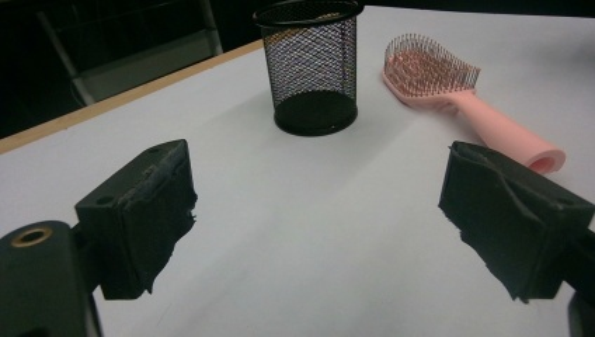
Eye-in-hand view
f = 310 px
the brush @ <463, 104> depth (from camera)	25 centimetres
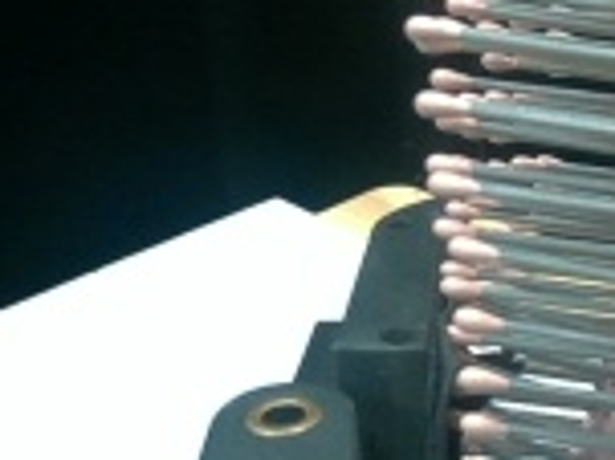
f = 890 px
pixel <230, 99> depth (from camera)	135 centimetres
